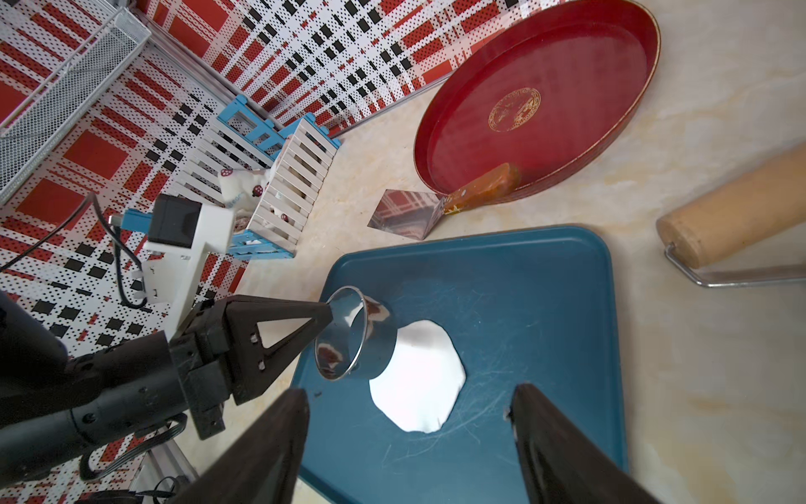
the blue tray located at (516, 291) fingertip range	21 cm
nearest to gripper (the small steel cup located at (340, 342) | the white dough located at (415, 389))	the small steel cup
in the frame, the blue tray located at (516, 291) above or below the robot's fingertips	above
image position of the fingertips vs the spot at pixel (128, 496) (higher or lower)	higher
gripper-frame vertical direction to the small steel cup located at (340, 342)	down
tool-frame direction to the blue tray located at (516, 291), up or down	down
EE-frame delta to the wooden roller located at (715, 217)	right 20 cm / up 2 cm / forward 11 cm
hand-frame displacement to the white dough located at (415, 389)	right 1 cm / down 16 cm / forward 13 cm
